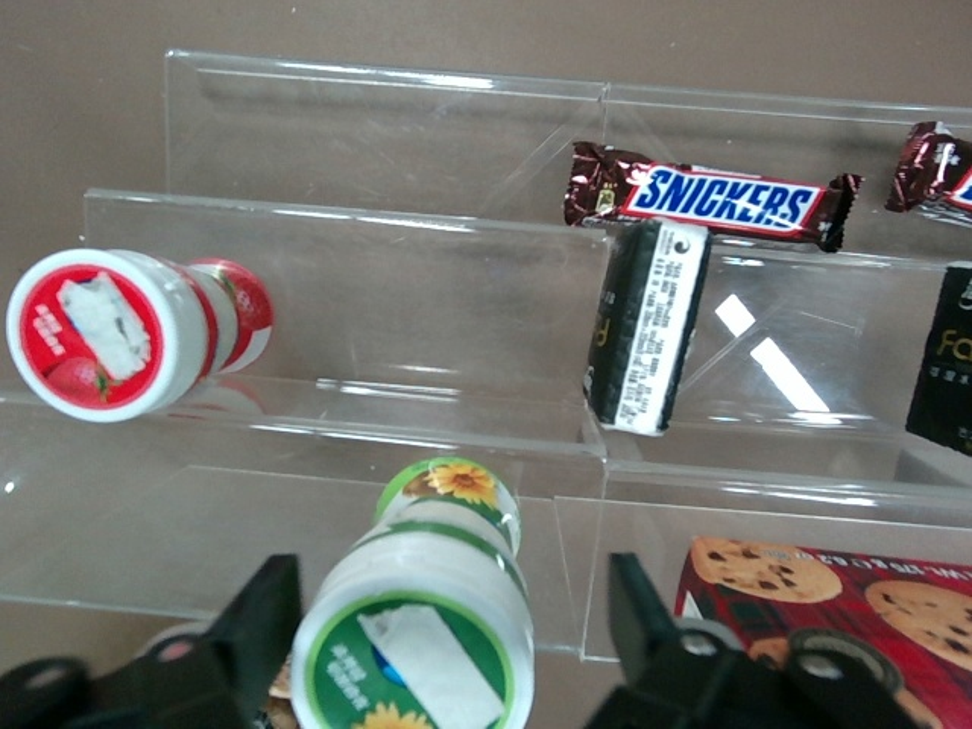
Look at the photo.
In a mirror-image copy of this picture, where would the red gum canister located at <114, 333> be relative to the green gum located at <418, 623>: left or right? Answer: right
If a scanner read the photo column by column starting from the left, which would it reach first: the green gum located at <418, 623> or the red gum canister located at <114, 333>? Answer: the red gum canister
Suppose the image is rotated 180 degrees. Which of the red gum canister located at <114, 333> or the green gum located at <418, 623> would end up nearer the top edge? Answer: the green gum
